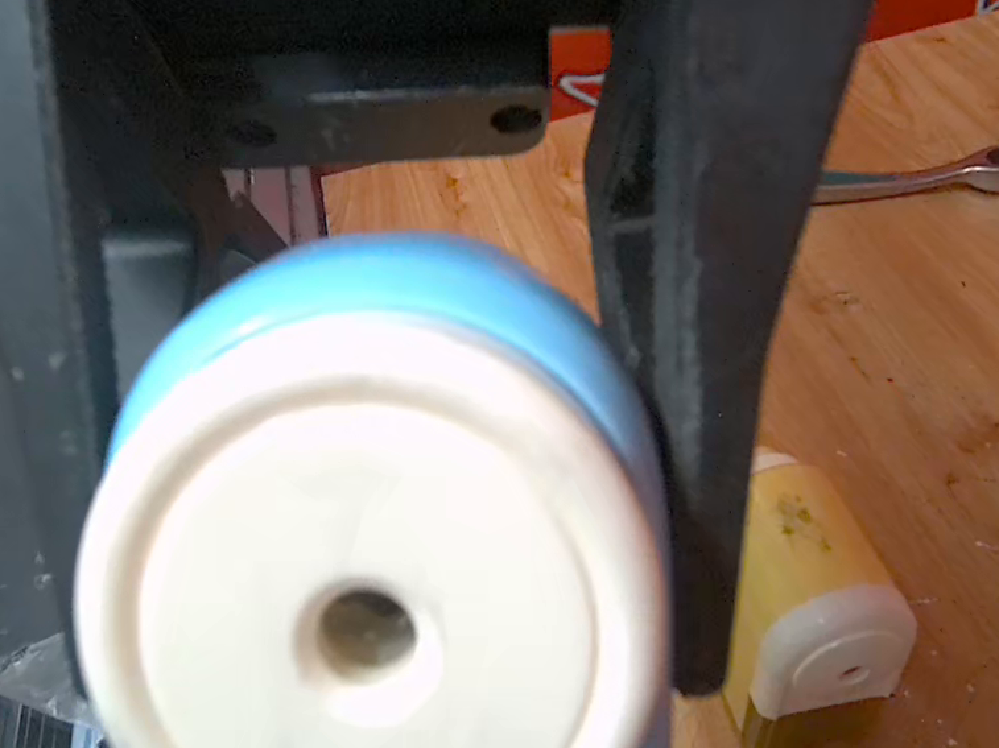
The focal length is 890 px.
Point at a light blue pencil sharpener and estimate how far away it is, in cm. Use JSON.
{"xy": [371, 556], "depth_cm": 6.8}
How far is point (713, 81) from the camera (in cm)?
7.8
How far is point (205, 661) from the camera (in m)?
0.071
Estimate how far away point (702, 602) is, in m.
0.091
